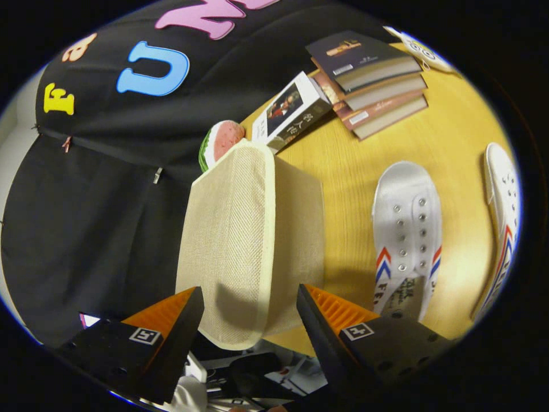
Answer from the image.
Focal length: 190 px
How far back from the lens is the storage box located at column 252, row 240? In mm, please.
From where the picture was taken, the storage box located at column 252, row 240 is about 160 millimetres away.
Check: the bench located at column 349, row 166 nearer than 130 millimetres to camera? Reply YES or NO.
NO.
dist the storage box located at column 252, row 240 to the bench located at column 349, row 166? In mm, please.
The segment joining the storage box located at column 252, row 240 and the bench located at column 349, row 166 has a length of 249 millimetres.
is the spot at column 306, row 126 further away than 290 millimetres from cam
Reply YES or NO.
YES.
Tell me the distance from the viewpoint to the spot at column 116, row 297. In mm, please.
The distance from the camera to the spot at column 116, row 297 is 638 millimetres.
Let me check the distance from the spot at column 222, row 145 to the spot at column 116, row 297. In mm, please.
The direct distance between the spot at column 222, row 145 and the spot at column 116, row 297 works out to 1081 millimetres.
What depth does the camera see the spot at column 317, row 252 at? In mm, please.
From the lens, the spot at column 317, row 252 is about 276 millimetres away.
